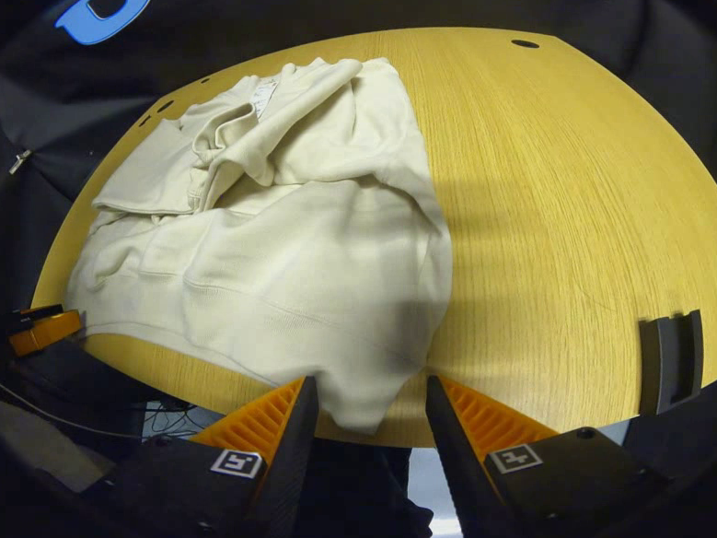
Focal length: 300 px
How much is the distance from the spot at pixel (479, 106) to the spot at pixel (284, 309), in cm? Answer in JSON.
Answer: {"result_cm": 29.5}
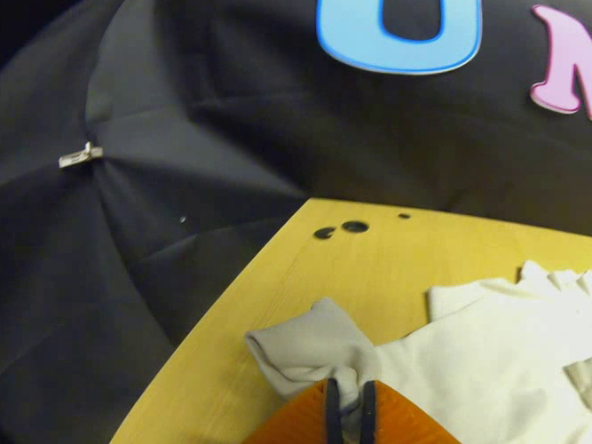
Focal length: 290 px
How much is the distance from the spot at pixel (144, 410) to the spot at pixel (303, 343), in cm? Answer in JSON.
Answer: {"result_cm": 22.2}
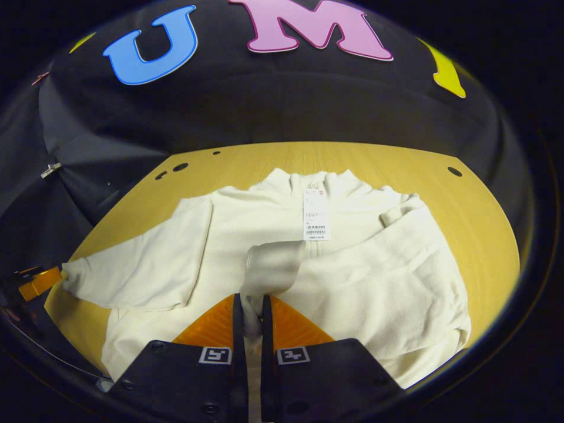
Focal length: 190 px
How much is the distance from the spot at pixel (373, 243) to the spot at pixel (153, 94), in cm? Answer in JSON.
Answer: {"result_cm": 69.3}
